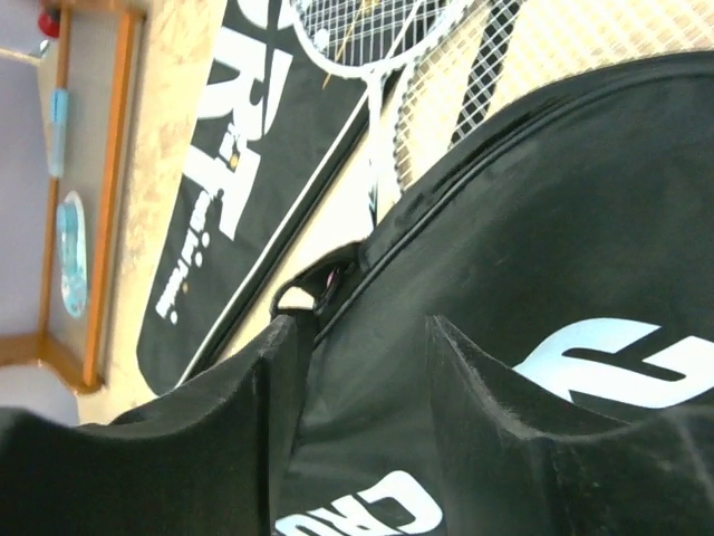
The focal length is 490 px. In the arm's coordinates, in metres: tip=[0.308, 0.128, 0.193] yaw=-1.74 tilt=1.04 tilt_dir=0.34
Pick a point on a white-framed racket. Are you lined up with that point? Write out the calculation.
White-framed racket: at (497, 58)
Going straight down, the gripper lands at: (558, 291)
Offset right in the image ≈ -0.039 m
Offset up in the image ≈ 0.146 m
Image right, in the arm's axes = (cos(yaw), sin(yaw)) = (cos(-1.74), sin(-1.74)) = (-0.168, -0.986)
Image up, in the arm's axes = (-sin(yaw), cos(yaw)) = (0.986, -0.168)
Move = offset right × image right + offset up × image up = -0.039 × (-0.168, -0.986) + 0.146 × (0.986, -0.168) = (0.151, 0.014) m
Target = tip + move = (0.308, 0.128) + (0.151, 0.014) = (0.459, 0.142) m
Distance to move = √(0.151² + 0.014²) = 0.152 m
Lined up (within 0.02 m)? 0.152 ≥ 0.02, so no
